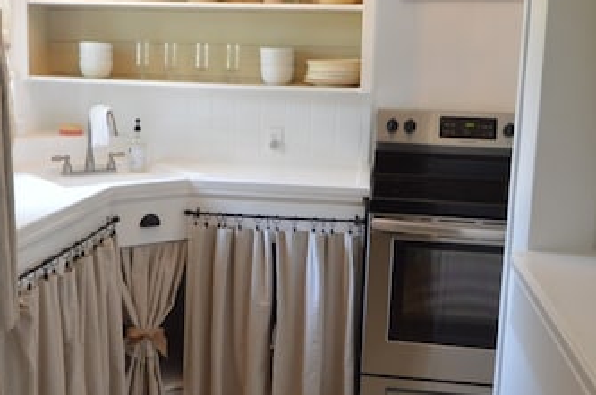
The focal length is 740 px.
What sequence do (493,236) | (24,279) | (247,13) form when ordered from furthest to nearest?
1. (247,13)
2. (493,236)
3. (24,279)

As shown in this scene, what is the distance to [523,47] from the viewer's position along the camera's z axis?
1.72m

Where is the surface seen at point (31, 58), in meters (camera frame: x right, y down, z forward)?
(-1.21, -0.63, 3.27)

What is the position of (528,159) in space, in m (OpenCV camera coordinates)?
(0.50, -0.08, 1.63)

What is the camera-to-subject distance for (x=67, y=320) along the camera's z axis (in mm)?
2294

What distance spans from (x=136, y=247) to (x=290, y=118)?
0.97 m

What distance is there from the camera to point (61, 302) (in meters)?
2.27

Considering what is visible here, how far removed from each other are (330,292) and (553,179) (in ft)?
4.91

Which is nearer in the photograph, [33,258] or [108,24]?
[33,258]

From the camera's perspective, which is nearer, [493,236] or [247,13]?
[493,236]

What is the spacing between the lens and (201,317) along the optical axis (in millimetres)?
3017

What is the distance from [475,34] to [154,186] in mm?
1534

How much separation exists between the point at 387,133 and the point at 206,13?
1.00 m

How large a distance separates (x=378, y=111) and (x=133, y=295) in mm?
1299

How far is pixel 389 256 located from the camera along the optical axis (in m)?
2.83

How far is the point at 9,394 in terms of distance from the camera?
6.70 feet

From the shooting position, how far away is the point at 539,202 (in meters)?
1.58

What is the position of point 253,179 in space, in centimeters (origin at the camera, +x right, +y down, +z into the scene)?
(-18, -7, 299)

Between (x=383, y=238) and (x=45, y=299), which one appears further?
(x=383, y=238)

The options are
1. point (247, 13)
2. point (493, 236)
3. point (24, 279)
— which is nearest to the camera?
point (24, 279)

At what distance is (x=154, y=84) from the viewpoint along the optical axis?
10.6 feet

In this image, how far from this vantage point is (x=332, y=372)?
3.03 m

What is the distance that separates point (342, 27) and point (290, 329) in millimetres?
1349
